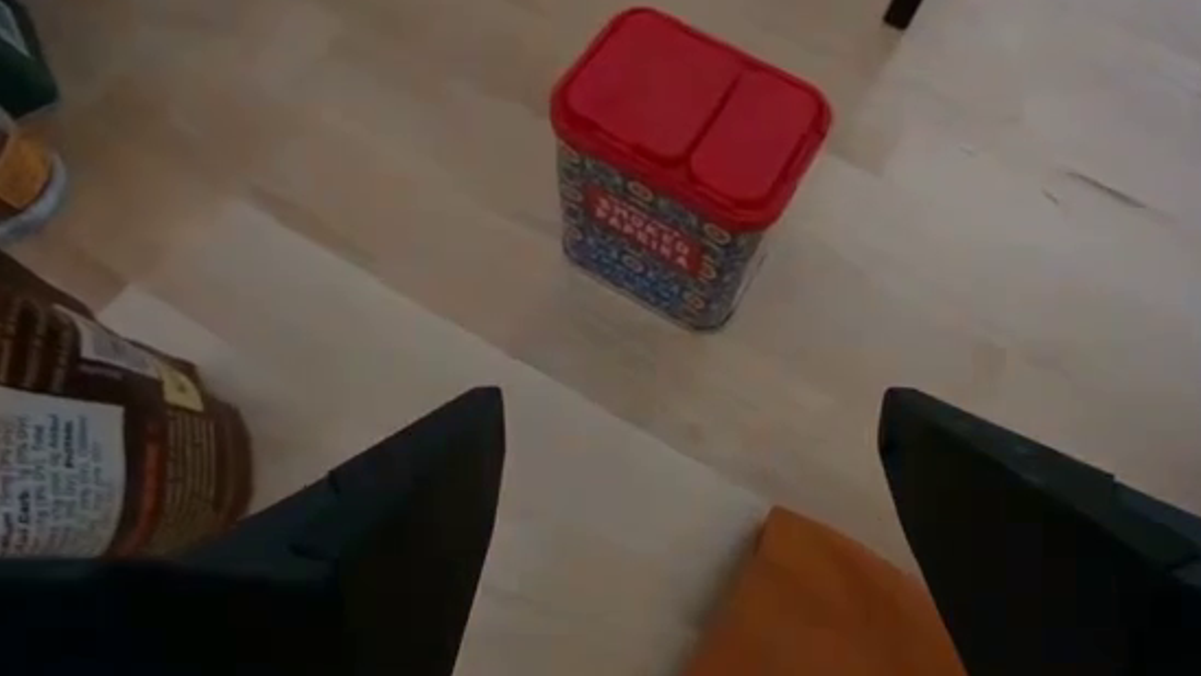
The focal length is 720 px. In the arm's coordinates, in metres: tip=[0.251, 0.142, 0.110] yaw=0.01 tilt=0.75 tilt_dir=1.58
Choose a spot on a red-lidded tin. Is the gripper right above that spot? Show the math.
Red-lidded tin: pixel (692, 125)
Spot straight below the gripper: (659, 498)
Offset right in the picture: about 0.005 m
Offset up in the picture: about 0.083 m
Picture right, in the arm's axes = (cos(yaw), sin(yaw)) = (cos(0.01), sin(0.01)) = (1.000, 0.010)
Picture up, in the arm's axes = (-sin(yaw), cos(yaw)) = (-0.010, 1.000)
Move = offset right * picture right + offset up * picture up = 0.005 * (1.000, 0.010) + 0.083 * (-0.010, 1.000) = (0.004, 0.083) m
New position = tip + move = (0.251, 0.142) + (0.004, 0.083) = (0.255, 0.225) m
Length of the move = sqrt(0.004^2 + 0.083^2) = 0.083 m
Lined up (within 0.02 m)? 0.083 >= 0.02, so no
